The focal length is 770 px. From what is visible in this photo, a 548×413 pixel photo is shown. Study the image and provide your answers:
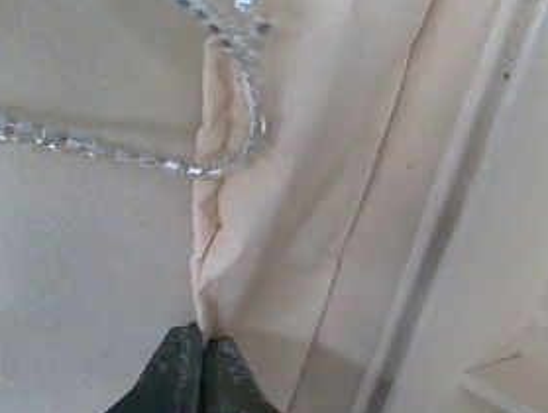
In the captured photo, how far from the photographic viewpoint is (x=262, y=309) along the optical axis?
5.82 inches

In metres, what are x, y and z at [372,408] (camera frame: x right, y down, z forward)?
(0.020, 0.041, 0.154)

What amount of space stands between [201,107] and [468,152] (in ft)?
0.163

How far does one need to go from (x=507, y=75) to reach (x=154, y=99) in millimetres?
62

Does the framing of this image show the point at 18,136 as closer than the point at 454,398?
Yes

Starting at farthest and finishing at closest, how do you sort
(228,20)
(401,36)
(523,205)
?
(523,205) > (401,36) > (228,20)

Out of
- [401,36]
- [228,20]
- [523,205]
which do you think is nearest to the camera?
[228,20]

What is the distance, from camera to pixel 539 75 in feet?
0.473

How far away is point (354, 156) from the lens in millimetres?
147

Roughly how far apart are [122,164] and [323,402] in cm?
6.8

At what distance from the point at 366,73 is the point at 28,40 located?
0.190 ft

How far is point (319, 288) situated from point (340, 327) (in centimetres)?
1.0

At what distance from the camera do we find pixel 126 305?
14.3cm

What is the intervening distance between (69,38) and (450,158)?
72 millimetres

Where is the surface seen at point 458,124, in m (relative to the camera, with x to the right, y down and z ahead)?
(0.034, -0.015, 0.146)

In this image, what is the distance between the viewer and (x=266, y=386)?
15.9 centimetres

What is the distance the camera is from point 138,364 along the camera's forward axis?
0.487 ft

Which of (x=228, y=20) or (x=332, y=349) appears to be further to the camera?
(x=332, y=349)

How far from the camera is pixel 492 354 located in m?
0.178

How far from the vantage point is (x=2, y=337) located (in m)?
0.132

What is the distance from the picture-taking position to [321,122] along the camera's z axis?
0.136m

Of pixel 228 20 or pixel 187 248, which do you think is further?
pixel 187 248

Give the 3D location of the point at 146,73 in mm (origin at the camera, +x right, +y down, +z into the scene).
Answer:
(-22, -22, 130)
